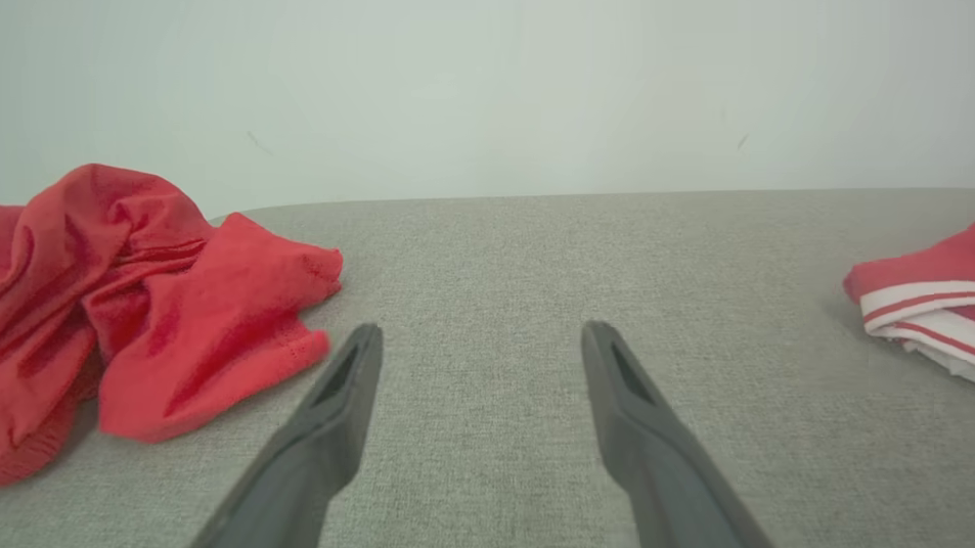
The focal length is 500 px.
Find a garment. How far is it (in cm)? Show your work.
Position in the image: (59, 301)
Opposite edges: (61, 179), (122, 435)
Apparent size = √((122 - 61)² + (435 - 179)²) = 263 px
Actual size ≈ 12.2 cm
Distance from the camera = focal length × actual size / apparent size = 500 × 12.2 / 263 = 23.2 cm
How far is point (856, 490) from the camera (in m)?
0.19
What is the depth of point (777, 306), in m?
0.28
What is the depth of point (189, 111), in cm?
59.2
